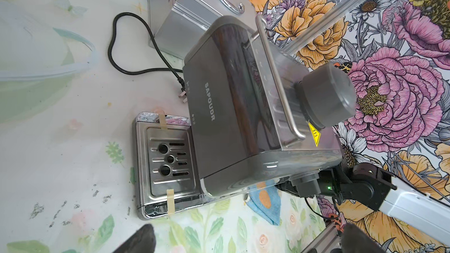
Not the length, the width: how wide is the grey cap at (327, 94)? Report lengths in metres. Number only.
0.068
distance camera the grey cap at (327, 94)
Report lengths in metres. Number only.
0.219
